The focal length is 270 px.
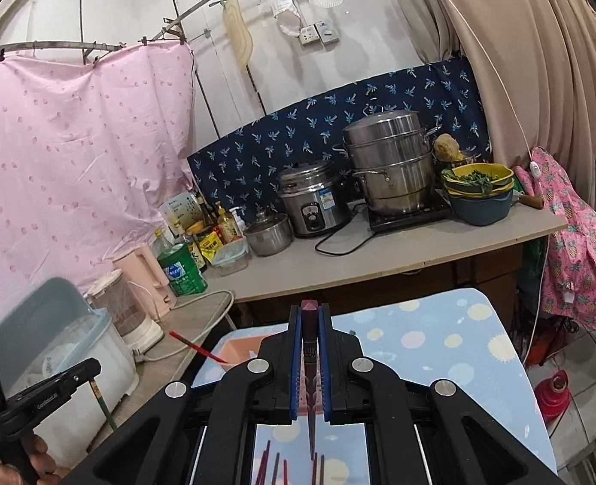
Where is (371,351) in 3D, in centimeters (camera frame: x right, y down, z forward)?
(13.9, 21.0, 46.9)

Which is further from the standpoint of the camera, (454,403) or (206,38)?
(206,38)

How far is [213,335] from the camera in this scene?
2.351 feet

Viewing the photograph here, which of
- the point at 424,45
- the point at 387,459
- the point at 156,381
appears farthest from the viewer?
the point at 424,45

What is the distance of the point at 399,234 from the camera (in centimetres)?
80.1

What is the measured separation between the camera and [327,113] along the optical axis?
104.3 cm

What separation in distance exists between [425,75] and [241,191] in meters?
1.04

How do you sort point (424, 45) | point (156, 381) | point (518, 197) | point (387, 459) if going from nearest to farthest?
point (387, 459), point (156, 381), point (518, 197), point (424, 45)

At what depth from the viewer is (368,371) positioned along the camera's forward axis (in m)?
0.07

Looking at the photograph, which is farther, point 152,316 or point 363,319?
point 152,316

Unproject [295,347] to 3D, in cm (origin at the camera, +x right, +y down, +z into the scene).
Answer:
(-0.1, 3.7, 9.0)

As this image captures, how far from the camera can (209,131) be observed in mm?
1293

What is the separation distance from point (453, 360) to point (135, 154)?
4.232 ft

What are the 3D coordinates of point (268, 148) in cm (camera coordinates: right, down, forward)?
(-14.0, -43.3, 117.5)

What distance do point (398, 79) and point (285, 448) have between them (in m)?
1.25

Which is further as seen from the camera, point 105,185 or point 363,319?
point 105,185

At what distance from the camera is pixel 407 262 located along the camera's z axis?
647 millimetres

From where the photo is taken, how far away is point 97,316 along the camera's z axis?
19.21 inches

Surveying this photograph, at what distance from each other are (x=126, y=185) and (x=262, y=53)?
0.88m

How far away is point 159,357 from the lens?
1.890 ft

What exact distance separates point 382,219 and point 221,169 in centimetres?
84.8

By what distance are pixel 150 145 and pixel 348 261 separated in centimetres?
98.3

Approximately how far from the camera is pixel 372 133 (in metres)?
0.71
